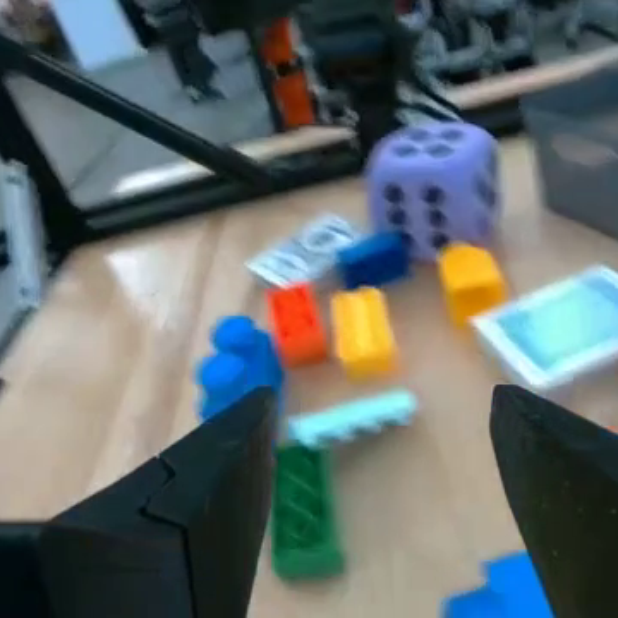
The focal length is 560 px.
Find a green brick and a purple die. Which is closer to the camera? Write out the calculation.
Green brick: pixel (309, 557), depth ≈ 23.8 cm
Purple die: pixel (435, 187), depth ≈ 37.7 cm
Depths: 23.8 < 37.7
Answer: green brick
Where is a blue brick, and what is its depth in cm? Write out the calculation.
Location: (373, 260)
Edge pixels: (340, 272), (407, 250)
Apparent span = sqrt((407 - 340)^2 + (272 - 250)^2) = 71 px
Actual span ≈ 5.1 cm
Depth = focal length * actual span / apparent span = 560 * 5.1 / 71 = 40.2 cm
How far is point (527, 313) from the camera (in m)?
0.33
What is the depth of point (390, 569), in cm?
24.5
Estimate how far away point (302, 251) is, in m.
0.45
